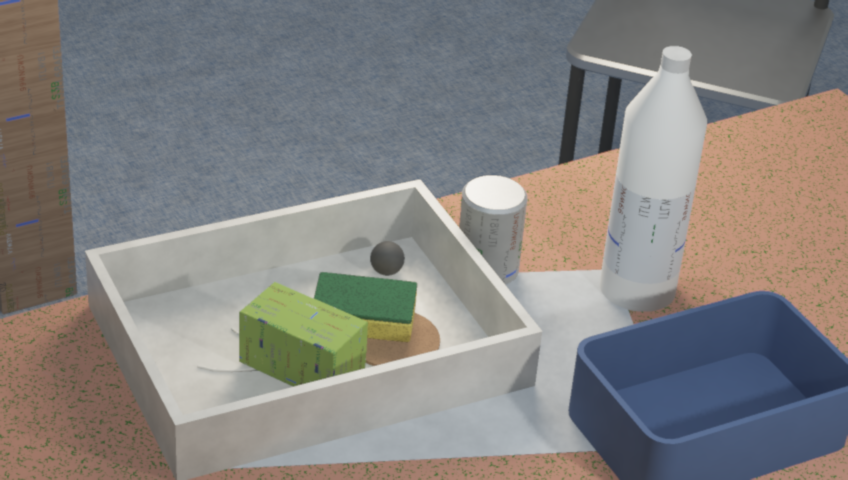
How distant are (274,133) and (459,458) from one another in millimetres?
2079

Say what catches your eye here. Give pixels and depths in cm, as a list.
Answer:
- can [495, 222]: 195.1 cm
- bottle [654, 188]: 189.3 cm

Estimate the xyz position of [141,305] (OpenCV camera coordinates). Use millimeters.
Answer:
(-312, 72, 1939)

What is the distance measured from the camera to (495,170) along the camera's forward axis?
3711 mm

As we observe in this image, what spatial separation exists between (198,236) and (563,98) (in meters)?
2.132

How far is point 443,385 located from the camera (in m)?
1.811

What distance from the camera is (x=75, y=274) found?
324.9cm

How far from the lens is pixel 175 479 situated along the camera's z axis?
1.726 metres

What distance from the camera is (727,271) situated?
2065 millimetres

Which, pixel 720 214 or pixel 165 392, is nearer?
pixel 165 392

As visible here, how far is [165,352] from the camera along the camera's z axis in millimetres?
1876

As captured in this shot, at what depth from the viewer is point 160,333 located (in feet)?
6.239

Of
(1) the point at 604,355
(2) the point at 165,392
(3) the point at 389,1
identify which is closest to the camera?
(2) the point at 165,392

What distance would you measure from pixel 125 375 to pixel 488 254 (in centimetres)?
42.8

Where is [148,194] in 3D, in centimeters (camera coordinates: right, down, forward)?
(-55.8, -9.2, 356.0)

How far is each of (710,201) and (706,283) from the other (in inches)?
6.79

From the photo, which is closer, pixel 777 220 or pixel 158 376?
pixel 158 376

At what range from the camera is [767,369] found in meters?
1.916
